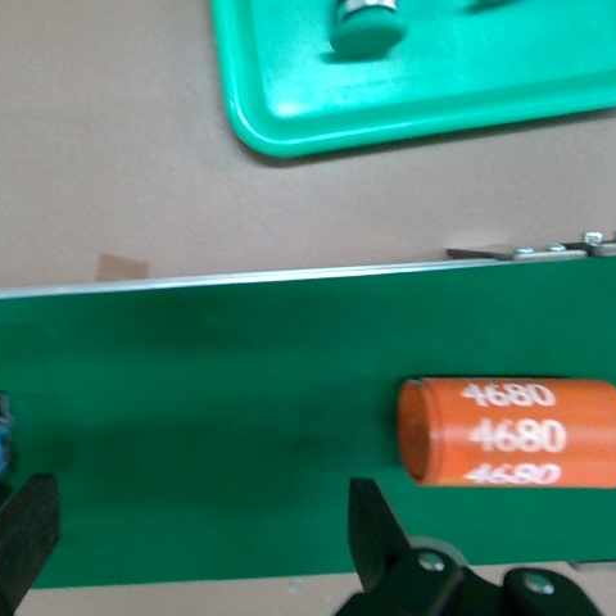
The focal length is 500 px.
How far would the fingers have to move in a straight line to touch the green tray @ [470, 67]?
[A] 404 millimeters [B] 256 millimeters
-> [B] 256 millimeters
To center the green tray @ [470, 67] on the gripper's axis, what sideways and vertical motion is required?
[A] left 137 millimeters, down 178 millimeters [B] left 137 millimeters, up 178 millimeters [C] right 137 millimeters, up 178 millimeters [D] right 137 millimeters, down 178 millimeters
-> [C] right 137 millimeters, up 178 millimeters
